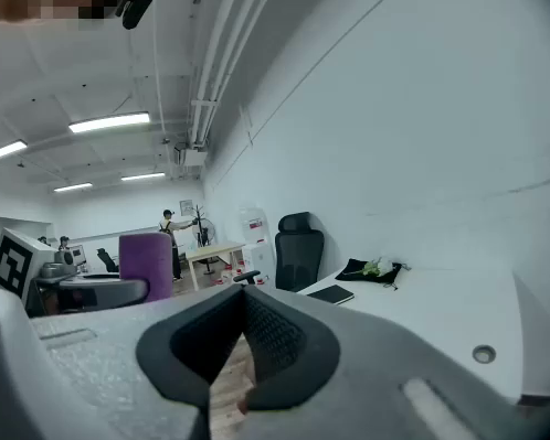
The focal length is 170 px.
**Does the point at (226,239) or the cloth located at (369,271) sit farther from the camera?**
The point at (226,239) is the farther one.

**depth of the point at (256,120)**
Depth: 174 cm.

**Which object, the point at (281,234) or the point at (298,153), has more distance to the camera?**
It would be the point at (281,234).

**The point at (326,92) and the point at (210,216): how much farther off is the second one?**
That's about 377 cm.

